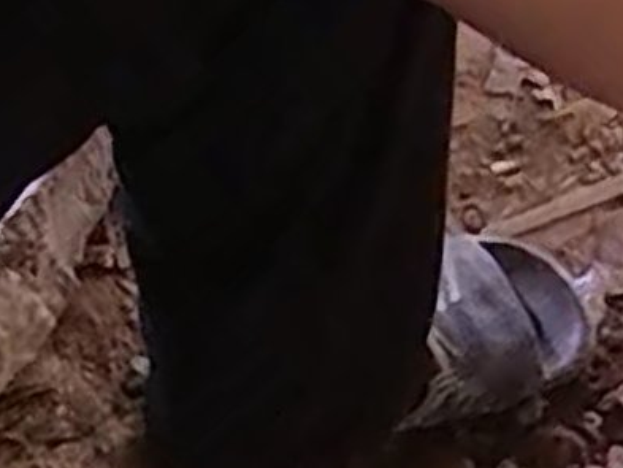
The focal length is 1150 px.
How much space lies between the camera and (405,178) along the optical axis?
605 millimetres

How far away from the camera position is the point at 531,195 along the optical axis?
0.856 m

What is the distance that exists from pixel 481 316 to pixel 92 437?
0.853ft

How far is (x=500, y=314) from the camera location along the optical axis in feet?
2.453

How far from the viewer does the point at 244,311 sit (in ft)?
1.923

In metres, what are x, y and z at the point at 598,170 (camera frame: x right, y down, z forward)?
(0.216, -0.047, 0.856)

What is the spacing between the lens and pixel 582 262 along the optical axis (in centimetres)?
83.2

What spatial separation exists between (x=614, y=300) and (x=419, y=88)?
0.325 meters

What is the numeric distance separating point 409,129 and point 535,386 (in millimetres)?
253

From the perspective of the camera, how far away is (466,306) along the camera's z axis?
0.736m

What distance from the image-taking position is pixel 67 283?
2.492ft

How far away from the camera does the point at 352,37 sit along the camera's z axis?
0.504 m

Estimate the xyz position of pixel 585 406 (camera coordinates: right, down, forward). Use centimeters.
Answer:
(18.3, 11.5, 77.0)

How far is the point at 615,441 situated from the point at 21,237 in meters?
0.397

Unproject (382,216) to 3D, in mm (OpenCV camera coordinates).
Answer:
(38, -9, 609)

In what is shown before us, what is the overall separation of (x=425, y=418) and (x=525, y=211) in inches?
7.84

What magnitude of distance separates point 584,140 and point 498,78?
8.9 cm

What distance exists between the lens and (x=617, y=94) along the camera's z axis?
0.468m
